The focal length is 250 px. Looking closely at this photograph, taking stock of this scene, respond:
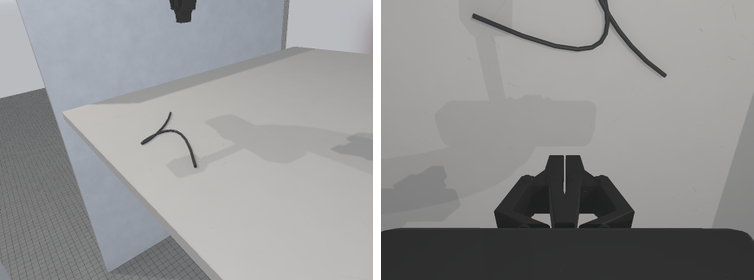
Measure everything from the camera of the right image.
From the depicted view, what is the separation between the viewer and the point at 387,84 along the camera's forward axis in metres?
0.388

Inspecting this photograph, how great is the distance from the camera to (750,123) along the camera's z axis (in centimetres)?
45.7

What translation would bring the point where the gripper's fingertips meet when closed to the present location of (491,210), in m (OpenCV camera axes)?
(-0.161, 0.133, 0.380)

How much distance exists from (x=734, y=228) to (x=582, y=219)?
0.379 meters

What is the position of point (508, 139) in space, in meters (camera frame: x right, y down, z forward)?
(-0.107, -0.002, 0.451)

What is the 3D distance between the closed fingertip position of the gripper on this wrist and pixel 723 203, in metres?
0.549

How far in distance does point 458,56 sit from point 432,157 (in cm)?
20.1

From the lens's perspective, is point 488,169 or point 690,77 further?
point 488,169

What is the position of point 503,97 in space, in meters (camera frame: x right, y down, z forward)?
(-0.104, -0.068, 0.408)

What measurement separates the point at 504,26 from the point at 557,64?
0.091 metres

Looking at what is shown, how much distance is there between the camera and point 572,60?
0.381 meters

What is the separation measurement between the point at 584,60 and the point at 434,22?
21.4 cm

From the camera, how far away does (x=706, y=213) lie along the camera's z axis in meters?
0.585

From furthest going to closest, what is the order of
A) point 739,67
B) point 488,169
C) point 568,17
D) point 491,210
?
point 491,210
point 488,169
point 739,67
point 568,17

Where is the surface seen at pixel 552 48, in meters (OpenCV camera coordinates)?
(-0.022, -0.134, 0.371)

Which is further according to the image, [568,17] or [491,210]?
[491,210]

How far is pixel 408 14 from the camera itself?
0.338 meters

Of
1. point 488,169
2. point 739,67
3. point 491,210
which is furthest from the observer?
point 491,210

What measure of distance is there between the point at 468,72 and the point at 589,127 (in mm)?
215

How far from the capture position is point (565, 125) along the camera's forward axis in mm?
442

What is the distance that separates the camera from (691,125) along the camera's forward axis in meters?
0.454

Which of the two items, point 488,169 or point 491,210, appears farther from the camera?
point 491,210

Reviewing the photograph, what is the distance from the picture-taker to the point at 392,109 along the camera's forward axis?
410 mm

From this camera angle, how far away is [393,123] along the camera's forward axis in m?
0.424

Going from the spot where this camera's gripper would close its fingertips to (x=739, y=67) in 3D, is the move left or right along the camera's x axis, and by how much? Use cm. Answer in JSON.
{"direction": "right", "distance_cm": 27.4}

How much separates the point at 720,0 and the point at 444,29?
38.3 centimetres

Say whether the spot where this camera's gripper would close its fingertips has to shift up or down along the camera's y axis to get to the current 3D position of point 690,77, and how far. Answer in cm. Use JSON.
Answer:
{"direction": "up", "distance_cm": 11.8}
